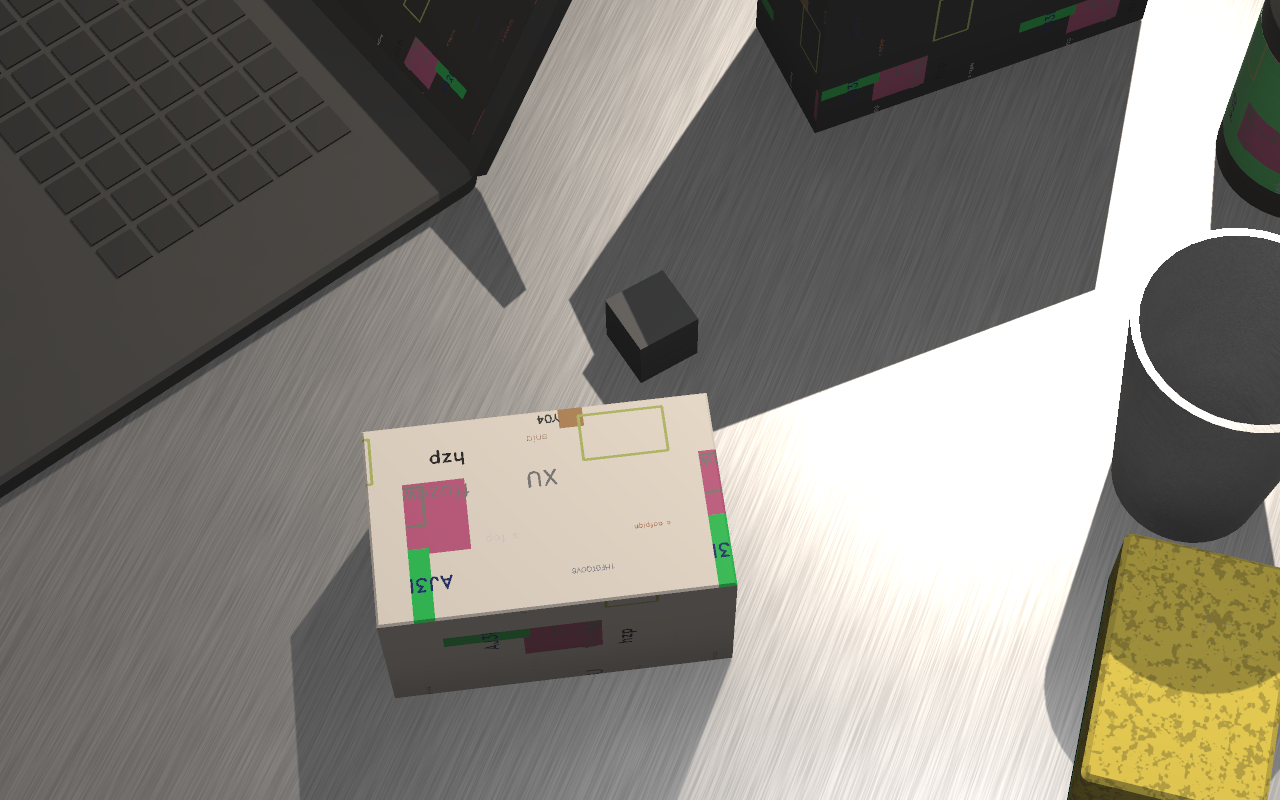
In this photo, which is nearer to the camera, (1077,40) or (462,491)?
(462,491)

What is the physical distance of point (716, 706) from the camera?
0.842 meters

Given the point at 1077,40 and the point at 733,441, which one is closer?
the point at 733,441

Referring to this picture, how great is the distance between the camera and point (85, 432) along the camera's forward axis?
88.8cm

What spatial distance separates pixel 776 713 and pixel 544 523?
0.113 metres

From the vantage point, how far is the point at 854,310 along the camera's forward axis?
0.922 metres

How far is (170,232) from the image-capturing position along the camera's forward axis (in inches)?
36.44

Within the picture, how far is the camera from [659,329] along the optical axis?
0.888m

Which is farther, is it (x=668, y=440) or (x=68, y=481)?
(x=68, y=481)

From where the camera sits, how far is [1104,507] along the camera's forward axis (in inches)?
34.62

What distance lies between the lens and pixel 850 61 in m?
0.927

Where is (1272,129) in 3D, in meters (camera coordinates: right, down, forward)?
(0.243, -0.104, 0.902)

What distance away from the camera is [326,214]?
0.930 m

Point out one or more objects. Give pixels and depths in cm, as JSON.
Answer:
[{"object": "box", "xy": [549, 545], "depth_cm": 80.2}, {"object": "cup", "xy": [1214, 366], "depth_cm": 86.9}]

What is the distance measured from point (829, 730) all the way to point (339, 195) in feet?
0.951

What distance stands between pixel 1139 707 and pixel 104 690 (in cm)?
36.6

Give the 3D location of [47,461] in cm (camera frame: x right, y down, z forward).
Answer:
(-22.3, 2.3, 88.5)

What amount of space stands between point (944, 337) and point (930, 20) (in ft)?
0.412
